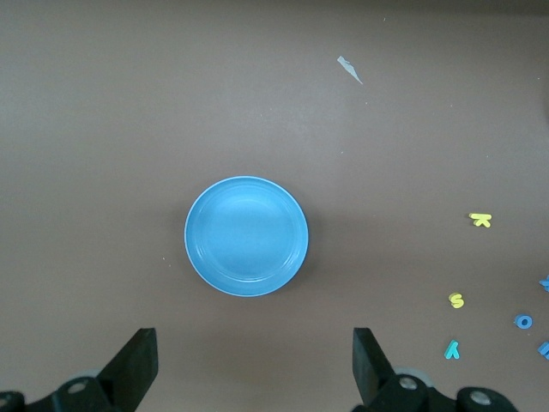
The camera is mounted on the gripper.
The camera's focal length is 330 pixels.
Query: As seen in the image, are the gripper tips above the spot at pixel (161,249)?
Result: no
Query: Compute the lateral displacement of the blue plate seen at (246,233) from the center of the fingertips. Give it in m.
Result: left 0.041m
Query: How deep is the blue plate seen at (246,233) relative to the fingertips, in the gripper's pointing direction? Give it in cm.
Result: 38.6cm
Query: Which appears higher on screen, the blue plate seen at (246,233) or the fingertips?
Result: the blue plate seen at (246,233)
